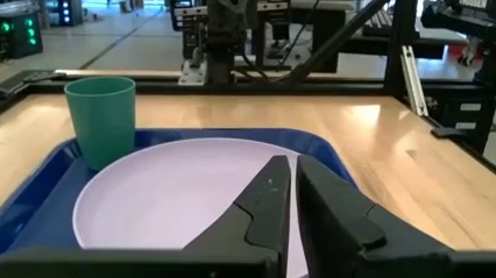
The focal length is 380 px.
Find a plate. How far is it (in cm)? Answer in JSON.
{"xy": [158, 195], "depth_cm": 40.3}
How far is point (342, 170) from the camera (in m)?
0.454
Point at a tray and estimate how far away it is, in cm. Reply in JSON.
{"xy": [32, 220], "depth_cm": 36.9}
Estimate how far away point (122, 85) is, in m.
0.477
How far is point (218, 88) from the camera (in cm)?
75.1
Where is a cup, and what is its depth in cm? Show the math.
Position in the image: (99, 95)
Endpoints: (75, 128), (134, 114)
Size in pixels = √((134 - 75)² + (128 - 114)²) = 61 px
True size ≈ 6.8 cm
Depth = focal length × true size / size in pixels = 380 × 6.8 / 61 = 42.4 cm
